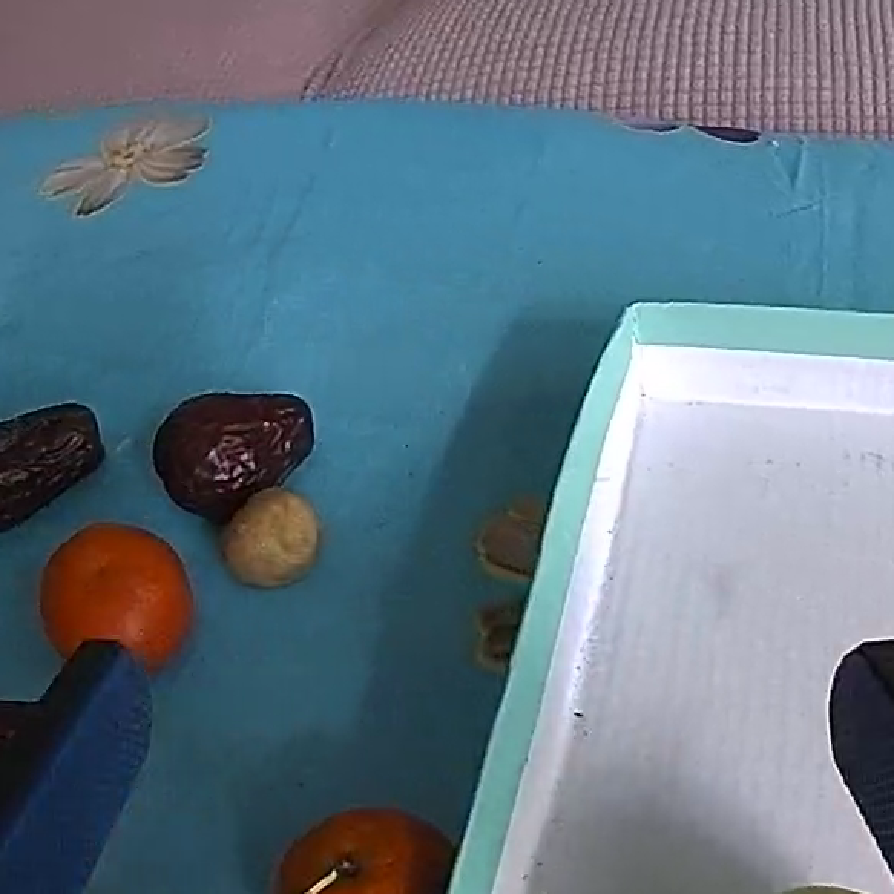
1. To reach the teal-rimmed white tray seen at x=566, y=508, does the small brown fruit seen at x=270, y=539 need to go left or right, judging by the image?
right
2. Does the small brown fruit seen at x=270, y=539 measure less than 0.04 metres in width? Yes or no?
yes
